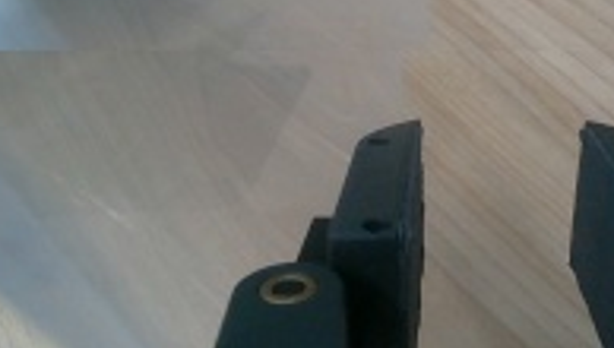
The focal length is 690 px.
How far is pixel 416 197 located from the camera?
0.091 meters

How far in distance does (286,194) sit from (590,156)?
3.50 inches

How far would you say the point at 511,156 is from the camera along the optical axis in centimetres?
15.4

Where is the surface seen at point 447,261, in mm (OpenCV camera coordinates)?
(31, 19, 148)

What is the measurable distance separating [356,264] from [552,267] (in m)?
0.078

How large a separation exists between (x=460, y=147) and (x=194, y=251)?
0.223 ft

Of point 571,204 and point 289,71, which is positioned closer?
point 571,204

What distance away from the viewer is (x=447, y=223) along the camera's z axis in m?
0.152

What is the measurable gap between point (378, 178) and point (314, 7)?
12.2 cm

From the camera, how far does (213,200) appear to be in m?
0.178

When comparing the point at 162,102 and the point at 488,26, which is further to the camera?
the point at 162,102

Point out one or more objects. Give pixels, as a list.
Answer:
- film [80, 166]

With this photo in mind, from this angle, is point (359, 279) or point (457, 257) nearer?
point (359, 279)

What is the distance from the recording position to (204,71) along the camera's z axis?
0.669 ft

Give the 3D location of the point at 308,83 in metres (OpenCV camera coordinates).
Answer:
(0.001, -0.024, 0.187)

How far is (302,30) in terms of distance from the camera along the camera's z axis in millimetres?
197

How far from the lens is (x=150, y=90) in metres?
0.207

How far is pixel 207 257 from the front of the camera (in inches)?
6.67
